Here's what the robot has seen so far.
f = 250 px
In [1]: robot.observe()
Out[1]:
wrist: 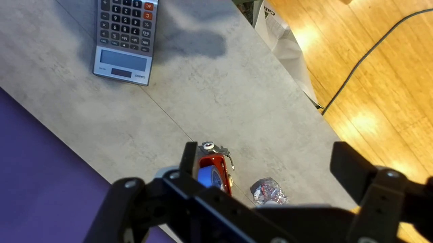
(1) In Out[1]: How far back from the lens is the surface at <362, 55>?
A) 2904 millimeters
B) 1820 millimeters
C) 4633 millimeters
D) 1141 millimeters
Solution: D) 1141 millimeters
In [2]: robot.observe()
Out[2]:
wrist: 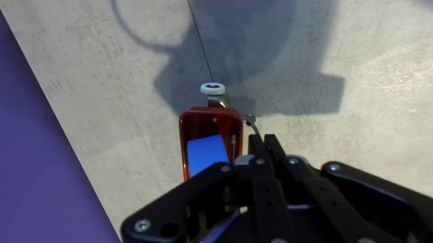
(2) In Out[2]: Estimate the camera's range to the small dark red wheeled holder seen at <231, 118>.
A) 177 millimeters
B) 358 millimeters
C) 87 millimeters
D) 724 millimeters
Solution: A) 177 millimeters
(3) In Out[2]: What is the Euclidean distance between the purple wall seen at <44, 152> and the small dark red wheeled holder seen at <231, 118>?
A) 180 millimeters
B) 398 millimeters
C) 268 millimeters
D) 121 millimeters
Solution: C) 268 millimeters
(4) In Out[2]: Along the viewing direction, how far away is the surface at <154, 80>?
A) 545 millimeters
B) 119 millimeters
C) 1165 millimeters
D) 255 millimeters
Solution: D) 255 millimeters
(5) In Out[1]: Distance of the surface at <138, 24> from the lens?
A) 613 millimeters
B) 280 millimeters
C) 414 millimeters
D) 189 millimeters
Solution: C) 414 millimeters
